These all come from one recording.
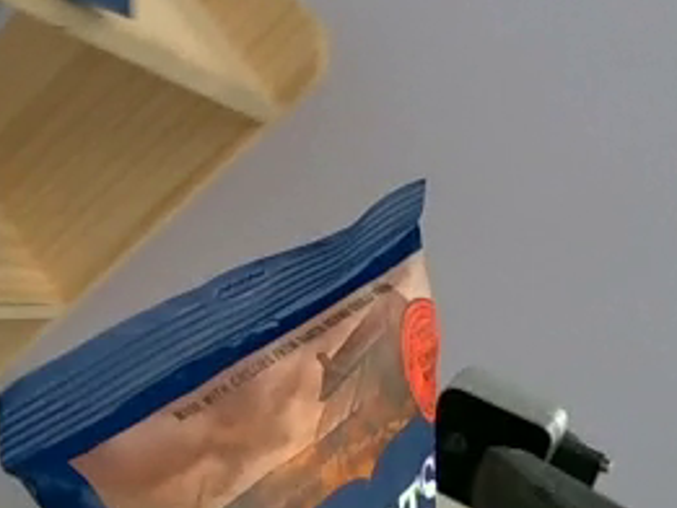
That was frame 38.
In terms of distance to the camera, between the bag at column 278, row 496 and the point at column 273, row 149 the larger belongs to the point at column 273, row 149.
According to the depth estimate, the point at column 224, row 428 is 17.1 cm from the camera.
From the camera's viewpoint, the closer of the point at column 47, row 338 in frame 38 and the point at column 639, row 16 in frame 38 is the point at column 639, row 16 in frame 38.
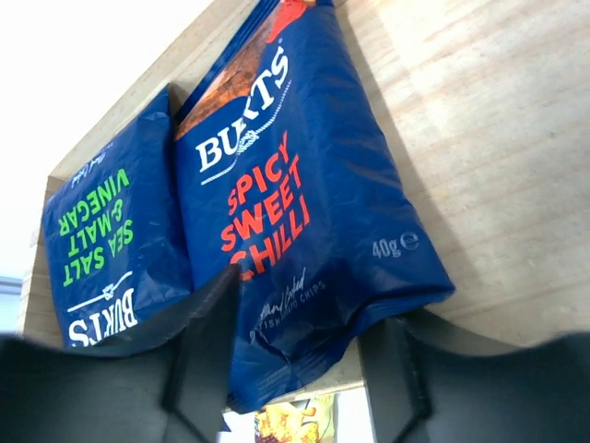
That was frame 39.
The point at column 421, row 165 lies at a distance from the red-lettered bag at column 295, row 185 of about 5.6 cm.
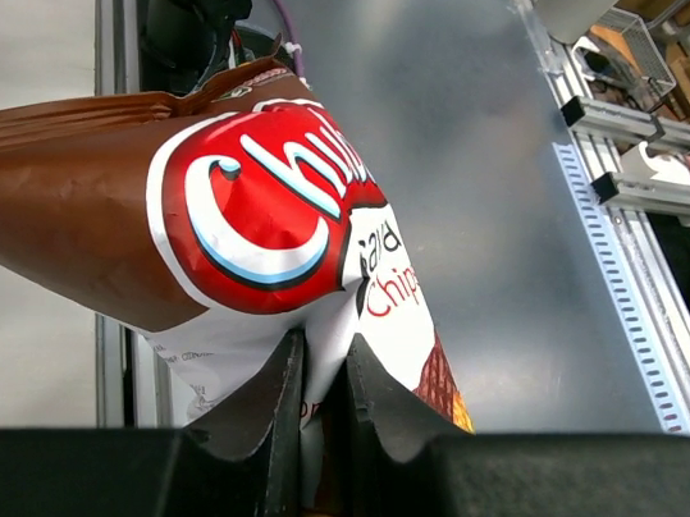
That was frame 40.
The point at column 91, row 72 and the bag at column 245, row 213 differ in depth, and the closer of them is the bag at column 245, row 213.
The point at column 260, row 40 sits 45.4 cm from the camera.
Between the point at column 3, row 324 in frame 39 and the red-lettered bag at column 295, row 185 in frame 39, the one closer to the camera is the red-lettered bag at column 295, row 185 in frame 39.
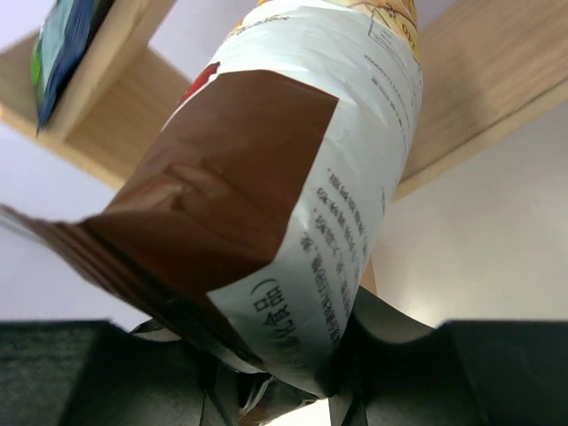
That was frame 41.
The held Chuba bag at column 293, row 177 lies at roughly 6.8 cm from the camera.
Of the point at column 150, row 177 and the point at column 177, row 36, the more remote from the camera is the point at column 177, row 36.
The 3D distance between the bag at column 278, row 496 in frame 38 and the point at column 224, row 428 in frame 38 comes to 1.9 cm.
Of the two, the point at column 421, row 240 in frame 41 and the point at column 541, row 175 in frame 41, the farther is the point at column 421, row 240 in frame 41.
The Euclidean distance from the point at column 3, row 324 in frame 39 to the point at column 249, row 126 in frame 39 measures 90.0 cm.
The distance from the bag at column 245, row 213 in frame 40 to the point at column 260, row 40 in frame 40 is 38.7 cm.
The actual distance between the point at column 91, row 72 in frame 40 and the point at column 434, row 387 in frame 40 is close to 35.5 cm.
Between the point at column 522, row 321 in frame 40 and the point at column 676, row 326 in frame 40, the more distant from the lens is the point at column 676, row 326 in frame 40.
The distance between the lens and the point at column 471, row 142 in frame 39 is 14.0 cm.
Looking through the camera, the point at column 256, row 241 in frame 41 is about 5.9 cm away.
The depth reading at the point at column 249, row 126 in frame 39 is 16.6 cm.
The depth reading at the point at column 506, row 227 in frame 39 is 12.6 cm.
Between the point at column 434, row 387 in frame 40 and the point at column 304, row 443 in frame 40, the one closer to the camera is the point at column 304, row 443 in frame 40.
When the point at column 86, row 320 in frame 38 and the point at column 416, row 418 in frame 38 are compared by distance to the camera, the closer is the point at column 416, row 418 in frame 38.
